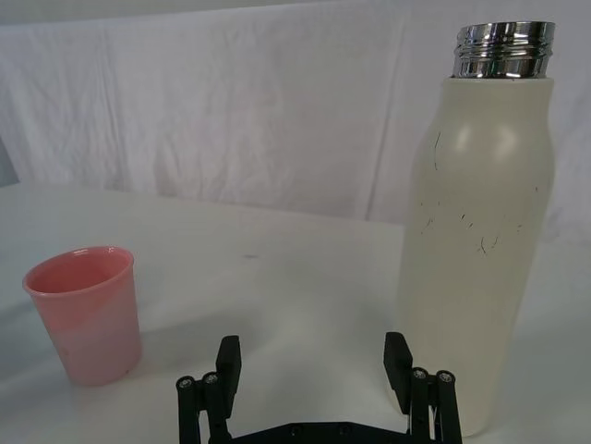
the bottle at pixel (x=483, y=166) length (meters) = 0.176
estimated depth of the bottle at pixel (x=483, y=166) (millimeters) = 161
